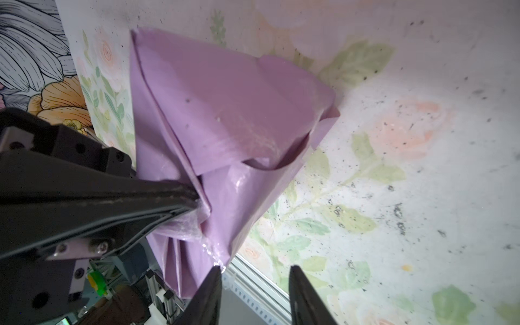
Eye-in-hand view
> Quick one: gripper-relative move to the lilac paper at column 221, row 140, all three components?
1.3 centimeters to the left, 6.4 centimeters up, 1.2 centimeters forward
